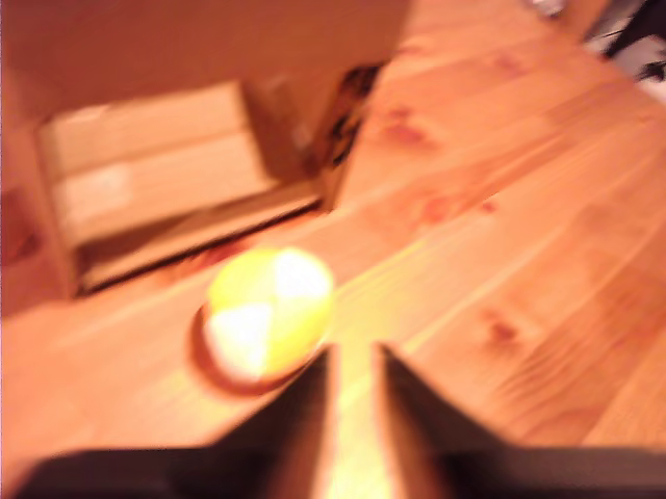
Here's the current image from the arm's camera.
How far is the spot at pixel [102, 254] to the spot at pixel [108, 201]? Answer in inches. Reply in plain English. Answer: The distance of the spot at pixel [102, 254] from the spot at pixel [108, 201] is about 1.0 in.
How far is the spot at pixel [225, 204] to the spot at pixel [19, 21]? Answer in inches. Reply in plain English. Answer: The distance of the spot at pixel [225, 204] from the spot at pixel [19, 21] is about 5.6 in.
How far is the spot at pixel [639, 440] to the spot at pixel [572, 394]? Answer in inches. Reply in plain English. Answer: The distance of the spot at pixel [639, 440] from the spot at pixel [572, 394] is about 1.6 in.
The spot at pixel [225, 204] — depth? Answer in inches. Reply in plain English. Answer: The distance from the camera to the spot at pixel [225, 204] is 10.2 in.
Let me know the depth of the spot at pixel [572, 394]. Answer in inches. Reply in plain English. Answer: The z-distance from the camera to the spot at pixel [572, 394] is 10.1 in.
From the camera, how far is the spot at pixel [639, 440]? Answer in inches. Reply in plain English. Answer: In this image, the depth of the spot at pixel [639, 440] is roughly 9.8 in.
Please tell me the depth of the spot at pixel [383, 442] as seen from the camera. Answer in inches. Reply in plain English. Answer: In camera coordinates, the spot at pixel [383, 442] has a depth of 8.5 in.
